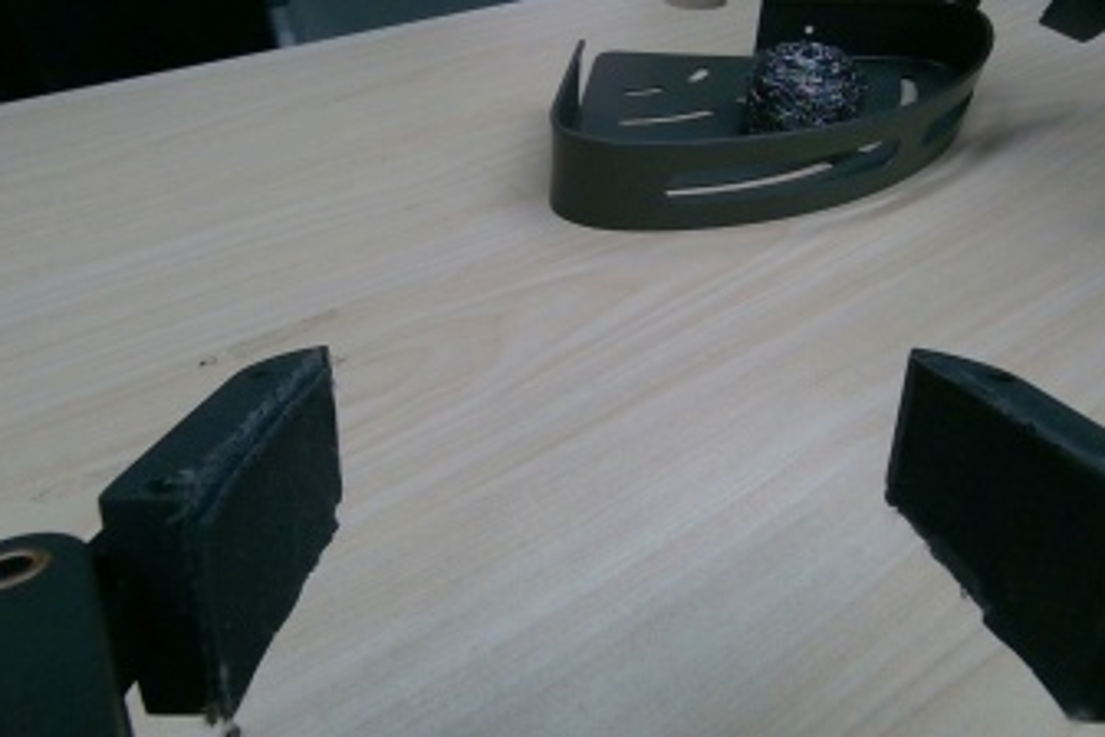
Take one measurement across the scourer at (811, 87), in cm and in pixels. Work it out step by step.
Physical size ≈ 5.7 cm
Opposite edges: (751, 87), (866, 87)
Size in pixels = 866 − 751 = 115 px
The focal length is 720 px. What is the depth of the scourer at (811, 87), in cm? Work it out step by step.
Depth = focal length × physical size ÷ size in pixels = 720 × 5.7 ÷ 115 = 35.7 cm
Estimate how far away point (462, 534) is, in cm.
19.6
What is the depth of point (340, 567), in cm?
18.9
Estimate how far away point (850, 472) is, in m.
0.209
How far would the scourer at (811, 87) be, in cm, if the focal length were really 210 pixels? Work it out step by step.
Depth = focal length × physical size ÷ size in pixels = 210 × 5.7 ÷ 115 = 10.4 cm
